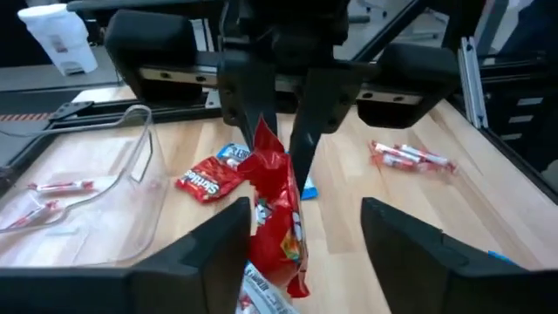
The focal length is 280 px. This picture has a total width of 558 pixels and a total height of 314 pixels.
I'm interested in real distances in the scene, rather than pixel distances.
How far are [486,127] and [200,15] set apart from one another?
71.6 cm

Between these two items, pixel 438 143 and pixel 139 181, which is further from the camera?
pixel 438 143

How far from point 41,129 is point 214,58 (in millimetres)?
517

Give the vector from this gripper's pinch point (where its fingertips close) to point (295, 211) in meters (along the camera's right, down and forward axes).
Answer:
(-0.005, 0.001, -0.001)

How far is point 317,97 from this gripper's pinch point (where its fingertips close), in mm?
64

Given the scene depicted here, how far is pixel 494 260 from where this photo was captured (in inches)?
2.40

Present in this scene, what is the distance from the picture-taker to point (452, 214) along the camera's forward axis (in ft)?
1.071

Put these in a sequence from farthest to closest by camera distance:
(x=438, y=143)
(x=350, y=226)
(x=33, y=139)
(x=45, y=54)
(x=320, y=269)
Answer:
(x=45, y=54) → (x=33, y=139) → (x=438, y=143) → (x=350, y=226) → (x=320, y=269)

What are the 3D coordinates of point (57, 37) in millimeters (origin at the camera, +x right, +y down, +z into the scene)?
(-2319, -1259, 2888)

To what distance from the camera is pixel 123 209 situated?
0.369 meters

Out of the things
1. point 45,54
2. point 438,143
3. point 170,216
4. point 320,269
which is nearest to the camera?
point 320,269

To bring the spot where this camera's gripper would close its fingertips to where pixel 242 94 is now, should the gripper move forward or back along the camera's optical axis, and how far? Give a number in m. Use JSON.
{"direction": "forward", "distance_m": 0.034}

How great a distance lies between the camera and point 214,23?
771mm

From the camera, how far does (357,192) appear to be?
1.191 ft

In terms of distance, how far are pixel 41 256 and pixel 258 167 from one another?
0.352 meters

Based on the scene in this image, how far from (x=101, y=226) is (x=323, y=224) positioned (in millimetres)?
275

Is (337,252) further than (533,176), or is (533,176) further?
(533,176)

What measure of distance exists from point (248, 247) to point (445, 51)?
0.483ft

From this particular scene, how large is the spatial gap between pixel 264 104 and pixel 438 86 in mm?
99

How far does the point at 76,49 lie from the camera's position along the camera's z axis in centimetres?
300.2

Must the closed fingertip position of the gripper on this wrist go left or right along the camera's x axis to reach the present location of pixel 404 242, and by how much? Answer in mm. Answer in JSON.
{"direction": "right", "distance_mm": 23}

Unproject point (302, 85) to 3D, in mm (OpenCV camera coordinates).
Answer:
(12, -43, 163)

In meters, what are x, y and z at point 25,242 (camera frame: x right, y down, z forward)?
(-0.310, 0.101, 0.339)

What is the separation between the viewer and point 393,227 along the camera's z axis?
80 millimetres

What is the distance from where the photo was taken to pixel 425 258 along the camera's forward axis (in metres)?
0.066

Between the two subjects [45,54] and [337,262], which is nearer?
[337,262]

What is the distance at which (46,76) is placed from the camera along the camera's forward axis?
10.354ft
